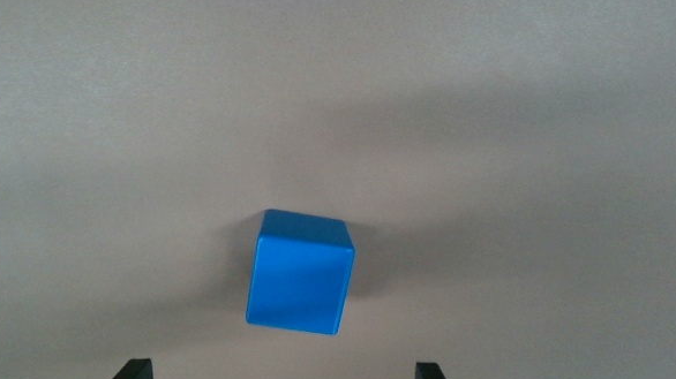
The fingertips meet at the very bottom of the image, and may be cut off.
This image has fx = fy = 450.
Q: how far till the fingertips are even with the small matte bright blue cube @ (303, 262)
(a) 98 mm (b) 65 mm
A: (b) 65 mm
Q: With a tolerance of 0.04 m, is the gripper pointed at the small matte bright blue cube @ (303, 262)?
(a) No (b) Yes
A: (b) Yes
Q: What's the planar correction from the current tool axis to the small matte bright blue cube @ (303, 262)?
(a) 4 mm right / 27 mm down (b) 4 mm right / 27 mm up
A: (b) 4 mm right / 27 mm up
